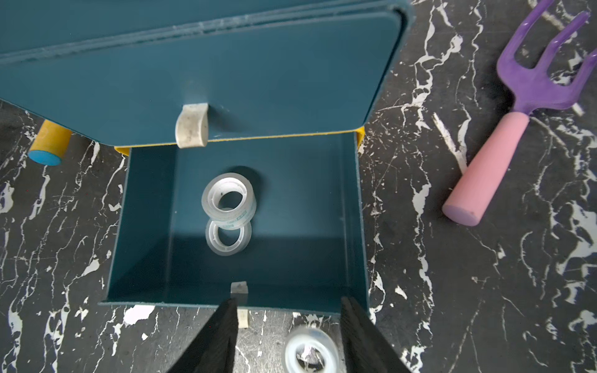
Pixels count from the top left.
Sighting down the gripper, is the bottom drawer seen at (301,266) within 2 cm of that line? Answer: no
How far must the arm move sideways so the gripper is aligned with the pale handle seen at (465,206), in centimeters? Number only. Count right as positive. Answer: 13.7
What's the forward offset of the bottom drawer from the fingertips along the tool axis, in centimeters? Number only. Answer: 8.1
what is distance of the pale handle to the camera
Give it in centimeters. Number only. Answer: 16.4
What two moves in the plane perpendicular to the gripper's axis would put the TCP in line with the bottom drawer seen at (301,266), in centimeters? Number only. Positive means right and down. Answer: [1.0, 5.8]
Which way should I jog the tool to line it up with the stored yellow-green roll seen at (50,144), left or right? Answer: left
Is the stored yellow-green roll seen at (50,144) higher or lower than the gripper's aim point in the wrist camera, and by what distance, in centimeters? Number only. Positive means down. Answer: -2.7
